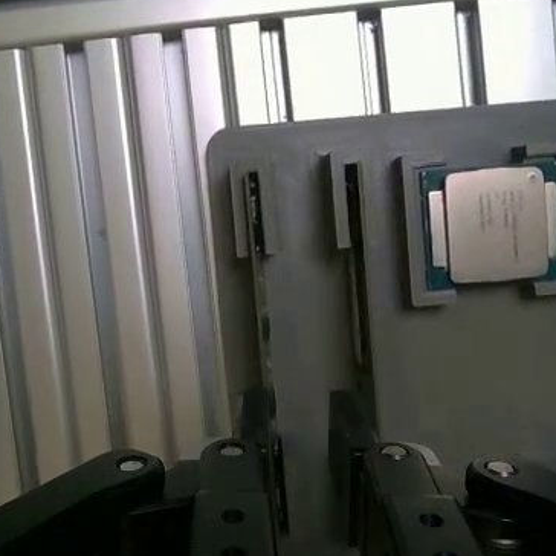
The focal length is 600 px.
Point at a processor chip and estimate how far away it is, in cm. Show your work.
Pixel: (498, 219)
Opposite edges: (492, 169), (500, 280)
Span in the image = √((500 - 492)² + (280 - 169)²) = 111 px
Real span ≈ 4.2 cm
Depth = focal length × real span / span in the image = 600 × 4.2 / 111 = 22.7 cm
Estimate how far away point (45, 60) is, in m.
0.24
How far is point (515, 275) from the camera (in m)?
0.23
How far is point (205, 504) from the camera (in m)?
0.09
